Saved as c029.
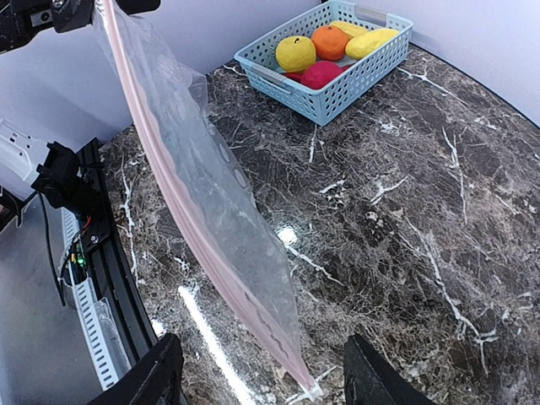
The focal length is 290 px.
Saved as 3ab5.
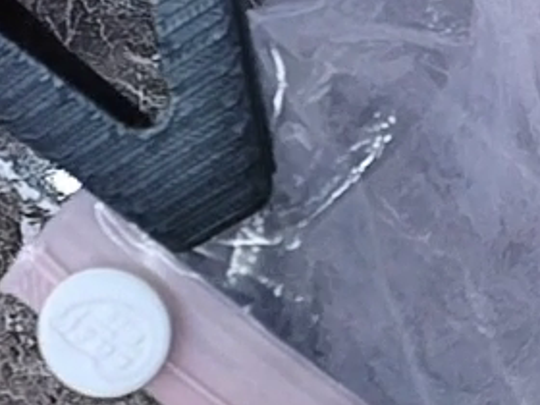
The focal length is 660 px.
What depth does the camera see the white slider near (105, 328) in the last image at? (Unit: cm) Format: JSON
{"answer_cm": 7.2}
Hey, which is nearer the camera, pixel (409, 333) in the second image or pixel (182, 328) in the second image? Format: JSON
{"answer": "pixel (182, 328) in the second image"}
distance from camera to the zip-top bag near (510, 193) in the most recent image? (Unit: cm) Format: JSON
{"answer_cm": 31.0}
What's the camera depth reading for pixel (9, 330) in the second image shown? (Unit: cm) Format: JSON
{"answer_cm": 25.7}
